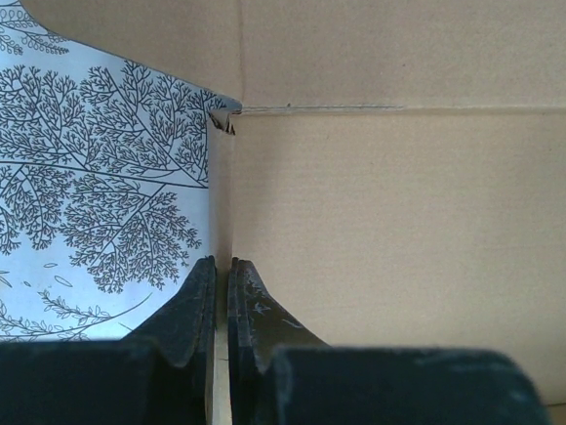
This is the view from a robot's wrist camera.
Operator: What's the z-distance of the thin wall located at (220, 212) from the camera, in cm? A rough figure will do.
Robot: Maybe 19 centimeters.
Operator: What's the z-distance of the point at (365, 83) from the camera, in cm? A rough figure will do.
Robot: Maybe 18 centimeters.
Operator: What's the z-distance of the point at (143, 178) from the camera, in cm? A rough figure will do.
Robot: Maybe 18 centimeters.
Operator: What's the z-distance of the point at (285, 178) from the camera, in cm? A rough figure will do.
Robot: Maybe 19 centimeters.
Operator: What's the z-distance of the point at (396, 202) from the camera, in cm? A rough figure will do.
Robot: Maybe 21 centimeters.
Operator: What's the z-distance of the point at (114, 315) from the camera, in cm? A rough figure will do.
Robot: Maybe 20 centimeters.
